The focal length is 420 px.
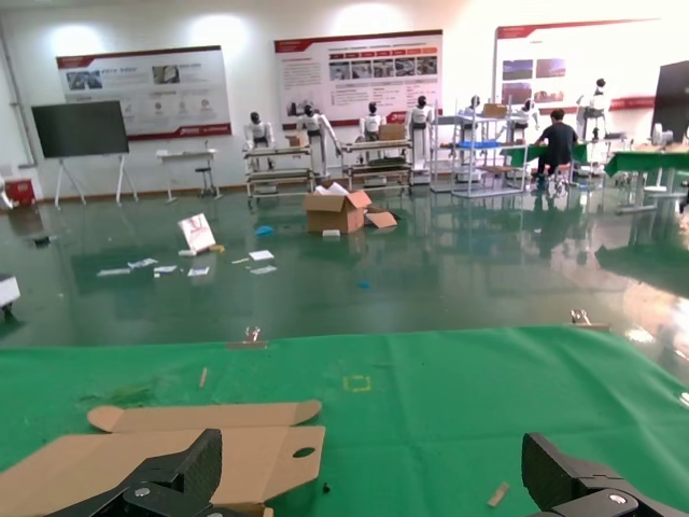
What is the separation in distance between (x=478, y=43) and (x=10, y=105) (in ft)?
21.920

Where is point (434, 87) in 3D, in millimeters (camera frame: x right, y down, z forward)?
(1331, -2636, 6391)

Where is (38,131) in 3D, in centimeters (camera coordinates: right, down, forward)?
(-428.2, -179.3, 578.5)

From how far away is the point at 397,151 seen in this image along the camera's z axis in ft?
22.439

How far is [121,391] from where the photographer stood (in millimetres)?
625

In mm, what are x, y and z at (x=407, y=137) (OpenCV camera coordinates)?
(954, -1948, 6637)

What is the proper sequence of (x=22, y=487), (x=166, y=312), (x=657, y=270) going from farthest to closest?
(x=657, y=270), (x=166, y=312), (x=22, y=487)

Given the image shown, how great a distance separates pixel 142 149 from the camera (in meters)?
6.259

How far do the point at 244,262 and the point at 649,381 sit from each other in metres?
3.587

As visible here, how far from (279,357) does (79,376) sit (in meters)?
0.321

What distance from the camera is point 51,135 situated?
5.809 metres

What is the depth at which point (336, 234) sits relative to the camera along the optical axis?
172.60 inches

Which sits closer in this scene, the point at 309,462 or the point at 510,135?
the point at 309,462

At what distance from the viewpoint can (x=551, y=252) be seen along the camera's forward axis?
3.822 m

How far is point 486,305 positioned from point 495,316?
0.172 m

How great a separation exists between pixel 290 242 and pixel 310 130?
2.701 m

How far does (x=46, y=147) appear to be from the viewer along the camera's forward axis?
19.188 ft

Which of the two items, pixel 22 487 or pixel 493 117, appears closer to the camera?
pixel 22 487

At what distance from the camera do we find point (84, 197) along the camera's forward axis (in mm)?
6631

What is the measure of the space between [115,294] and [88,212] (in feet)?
11.790

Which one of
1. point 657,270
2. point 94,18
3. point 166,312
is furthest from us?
point 94,18

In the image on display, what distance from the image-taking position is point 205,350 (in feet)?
2.410

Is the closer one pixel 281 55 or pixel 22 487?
pixel 22 487
